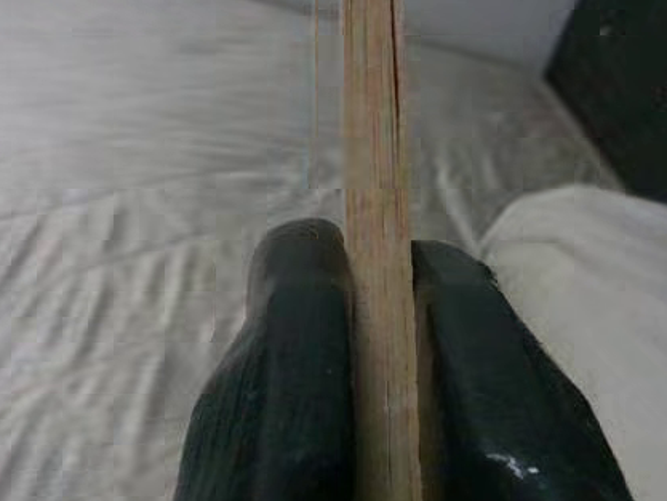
Looking through the camera, the point at x=218, y=52 is about 1016 millimetres away.
Looking through the camera, the point at x=631, y=290 is about 550 millimetres away.
Looking through the camera, the point at x=48, y=266 is about 570 millimetres away.
Looking through the camera, the point at x=141, y=178 is about 708 millimetres away.
Looking through the camera, the point at x=645, y=357 is about 494 millimetres away.
Looking through the camera, the point at x=75, y=399 is about 478 millimetres away.
The estimated distance from the point at x=75, y=399 to the point at x=141, y=178 is 298 millimetres.
From the viewpoint of this photo, the point at x=600, y=138 is 1112 millimetres away.
